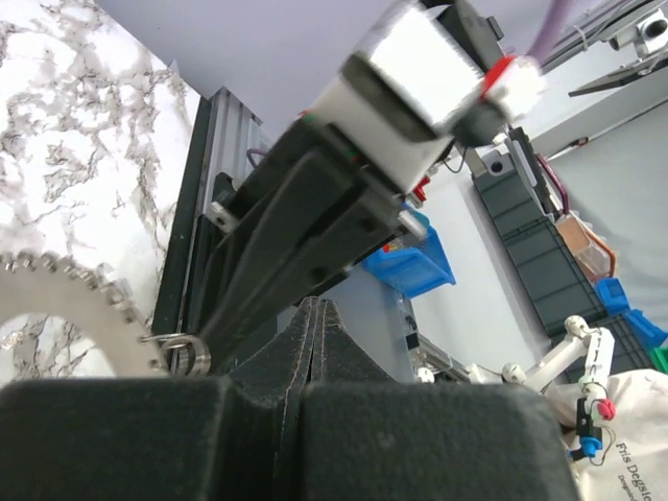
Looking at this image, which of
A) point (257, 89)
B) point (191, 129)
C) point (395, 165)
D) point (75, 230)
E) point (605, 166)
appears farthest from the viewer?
point (605, 166)

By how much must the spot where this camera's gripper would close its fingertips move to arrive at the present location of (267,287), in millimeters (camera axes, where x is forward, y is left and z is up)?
(30, 24, 5)

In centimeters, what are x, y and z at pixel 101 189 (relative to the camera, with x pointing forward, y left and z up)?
(39.2, 22.7, 6.4)

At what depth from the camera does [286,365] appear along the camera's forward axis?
0.279ft

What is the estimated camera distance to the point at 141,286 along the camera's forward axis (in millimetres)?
379

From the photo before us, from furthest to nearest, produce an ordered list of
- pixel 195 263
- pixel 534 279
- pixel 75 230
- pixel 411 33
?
pixel 534 279 > pixel 195 263 > pixel 75 230 > pixel 411 33

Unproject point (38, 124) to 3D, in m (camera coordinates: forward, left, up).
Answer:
(0.367, 0.271, 0.119)

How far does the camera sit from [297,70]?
2.214 feet

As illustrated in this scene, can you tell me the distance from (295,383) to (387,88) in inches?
4.72

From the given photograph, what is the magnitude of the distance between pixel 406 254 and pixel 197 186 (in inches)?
16.25

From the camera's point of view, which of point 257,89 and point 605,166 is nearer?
point 257,89

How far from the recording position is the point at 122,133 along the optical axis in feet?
1.48

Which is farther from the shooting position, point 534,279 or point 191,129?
point 534,279

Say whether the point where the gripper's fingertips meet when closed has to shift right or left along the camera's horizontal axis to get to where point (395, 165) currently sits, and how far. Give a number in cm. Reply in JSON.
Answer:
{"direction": "right", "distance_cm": 3.2}

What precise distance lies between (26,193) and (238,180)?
0.961 feet

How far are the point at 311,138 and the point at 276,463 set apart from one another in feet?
0.44

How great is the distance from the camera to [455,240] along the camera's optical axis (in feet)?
8.78

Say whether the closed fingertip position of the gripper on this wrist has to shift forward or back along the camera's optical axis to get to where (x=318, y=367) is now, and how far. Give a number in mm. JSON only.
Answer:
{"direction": "back", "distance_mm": 65}

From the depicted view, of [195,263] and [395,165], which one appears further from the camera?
[195,263]

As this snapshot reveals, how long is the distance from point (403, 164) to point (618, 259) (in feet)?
8.75

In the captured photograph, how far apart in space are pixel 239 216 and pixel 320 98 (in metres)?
0.09

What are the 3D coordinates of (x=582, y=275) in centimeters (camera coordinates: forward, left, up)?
(217.3, -131.9, -10.4)

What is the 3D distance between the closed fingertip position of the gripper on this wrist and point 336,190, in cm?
4.8

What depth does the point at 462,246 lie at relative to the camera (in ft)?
8.66

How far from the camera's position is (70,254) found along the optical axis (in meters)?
0.34

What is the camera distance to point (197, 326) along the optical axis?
0.650ft

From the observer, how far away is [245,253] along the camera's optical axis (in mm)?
177
